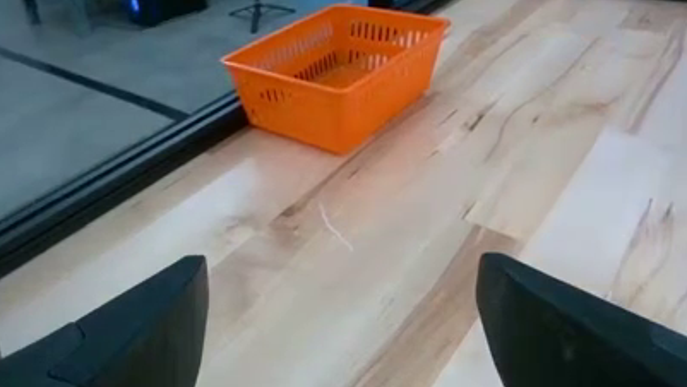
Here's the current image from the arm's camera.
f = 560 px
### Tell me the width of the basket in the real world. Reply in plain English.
Measured across, the basket comes to 16.5 centimetres.

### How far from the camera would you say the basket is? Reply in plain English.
The distance between the lens and the basket is 49.4 centimetres.

